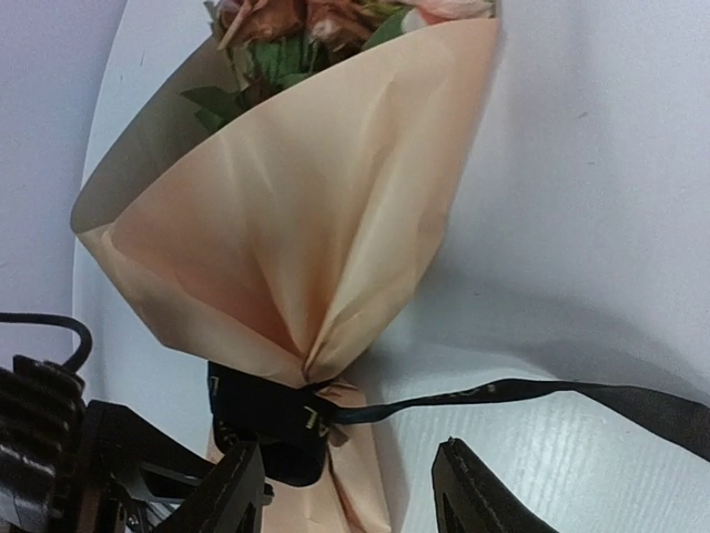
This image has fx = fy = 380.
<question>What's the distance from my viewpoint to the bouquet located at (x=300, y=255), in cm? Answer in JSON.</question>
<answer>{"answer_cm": 17.4}</answer>
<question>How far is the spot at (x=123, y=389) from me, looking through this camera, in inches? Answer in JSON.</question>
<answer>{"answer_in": 15.1}</answer>
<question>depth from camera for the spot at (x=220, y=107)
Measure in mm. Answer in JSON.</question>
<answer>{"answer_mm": 192}</answer>
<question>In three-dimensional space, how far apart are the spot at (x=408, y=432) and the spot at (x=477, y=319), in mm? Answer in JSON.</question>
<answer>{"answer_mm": 74}</answer>
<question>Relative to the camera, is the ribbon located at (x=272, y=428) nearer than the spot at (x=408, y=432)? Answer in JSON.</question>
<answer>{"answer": true}</answer>
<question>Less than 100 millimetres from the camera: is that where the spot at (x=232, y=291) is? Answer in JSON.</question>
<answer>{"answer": false}</answer>
